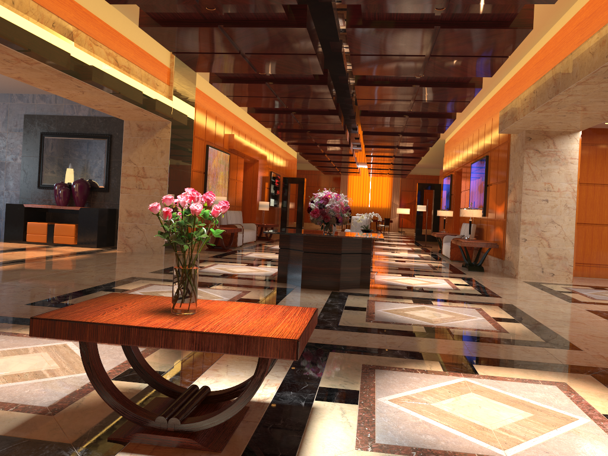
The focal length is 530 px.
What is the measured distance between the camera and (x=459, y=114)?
15.9 metres

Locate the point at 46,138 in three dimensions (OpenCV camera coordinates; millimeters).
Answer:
(-6036, -1602, 12338)

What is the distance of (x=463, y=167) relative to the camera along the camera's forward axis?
16033 mm

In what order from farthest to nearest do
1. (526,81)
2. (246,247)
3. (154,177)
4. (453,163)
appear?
(453,163)
(246,247)
(154,177)
(526,81)

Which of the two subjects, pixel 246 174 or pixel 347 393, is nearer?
pixel 347 393

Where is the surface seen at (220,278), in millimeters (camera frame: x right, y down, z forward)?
(-1219, 1041, 7690)

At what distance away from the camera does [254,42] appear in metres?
7.10

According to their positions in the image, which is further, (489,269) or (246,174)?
(246,174)

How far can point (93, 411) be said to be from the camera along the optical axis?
2.61 m

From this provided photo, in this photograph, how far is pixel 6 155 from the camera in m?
12.5

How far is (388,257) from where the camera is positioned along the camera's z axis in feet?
42.8

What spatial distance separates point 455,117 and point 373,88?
3.26m

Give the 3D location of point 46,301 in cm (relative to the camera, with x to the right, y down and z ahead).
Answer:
(-260, 95, 531)

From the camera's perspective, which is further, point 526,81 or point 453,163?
point 453,163

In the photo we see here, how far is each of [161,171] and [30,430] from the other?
886 centimetres

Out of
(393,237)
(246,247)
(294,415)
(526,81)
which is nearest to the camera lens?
(294,415)

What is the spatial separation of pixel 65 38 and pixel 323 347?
19.0 feet

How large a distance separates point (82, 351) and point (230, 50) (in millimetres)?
5888

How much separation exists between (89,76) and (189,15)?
2.17 metres

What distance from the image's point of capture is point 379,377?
11.1 ft

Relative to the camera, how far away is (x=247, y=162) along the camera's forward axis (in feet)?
61.3

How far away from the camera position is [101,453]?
7.15 feet

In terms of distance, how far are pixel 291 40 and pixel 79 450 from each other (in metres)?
5.78
